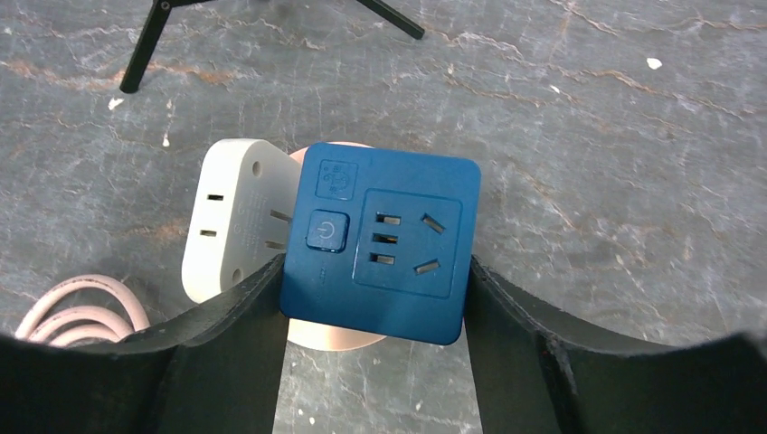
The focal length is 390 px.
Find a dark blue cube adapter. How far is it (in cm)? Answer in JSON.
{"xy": [382, 228], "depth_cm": 12.4}
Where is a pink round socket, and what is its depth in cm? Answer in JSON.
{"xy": [317, 336], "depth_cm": 18.1}
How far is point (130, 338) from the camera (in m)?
0.07
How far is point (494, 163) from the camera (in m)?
0.21
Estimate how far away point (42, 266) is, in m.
0.23
